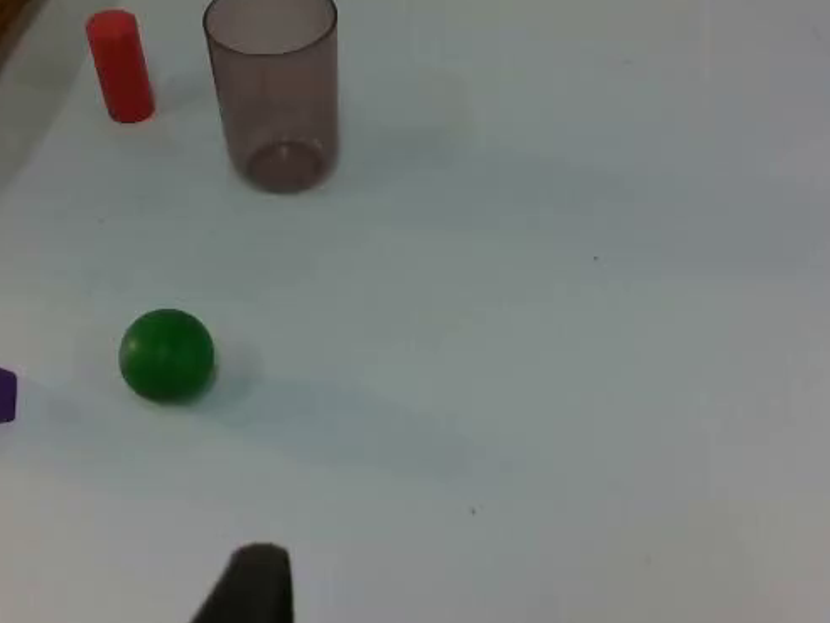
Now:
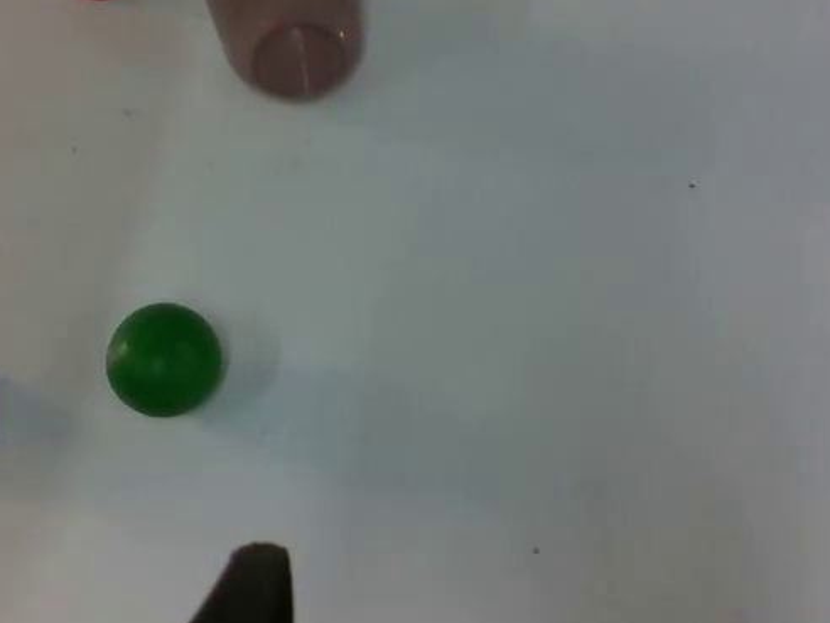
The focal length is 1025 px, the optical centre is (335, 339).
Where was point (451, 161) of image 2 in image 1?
[407, 236]
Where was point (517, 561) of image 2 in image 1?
[458, 519]
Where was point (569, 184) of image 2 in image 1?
[501, 254]
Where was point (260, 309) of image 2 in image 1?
[247, 334]
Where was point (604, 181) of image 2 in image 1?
[529, 252]
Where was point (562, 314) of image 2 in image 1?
[496, 342]
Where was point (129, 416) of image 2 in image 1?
[133, 406]
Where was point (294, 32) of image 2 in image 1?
[286, 126]
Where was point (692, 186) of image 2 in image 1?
[598, 257]
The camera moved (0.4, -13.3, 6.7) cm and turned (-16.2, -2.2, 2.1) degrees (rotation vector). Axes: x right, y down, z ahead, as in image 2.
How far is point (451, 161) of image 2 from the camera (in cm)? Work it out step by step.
Same point in image 1: (407, 236)
Lens distortion: small
With the camera's turn undone = (407, 236) rotated by (16.2, 2.2, -2.1) degrees = (444, -78)
Shift in y = -78 - 161 = -239 px
Pixels from centre = -78 - 339 = -417 px
Depth = (focal length · move down - pixels from centre · move ahead) / shift = (1025 · (-13.3) - (-417) · 6.7) / (-239) = (-13632.5 - (-2793.9)) / (-239) = -10838.6 / (-239) = 45.3 cm
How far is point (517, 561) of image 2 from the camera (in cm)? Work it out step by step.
Same point in image 1: (458, 519)
Lens distortion: small
With the camera's turn undone = (458, 519) rotated by (16.2, 2.2, -2.1) degrees = (498, 222)
Shift in y = 222 - 561 = -339 px
Pixels from centre = 222 - 339 = -117 px
Depth = (focal length · move down - pixels from centre · move ahead) / shift = (1025 · (-13.3) - (-117) · 6.7) / (-339) = (-13632.5 - (-783.9)) / (-339) = -12848.6 / (-339) = 37.9 cm
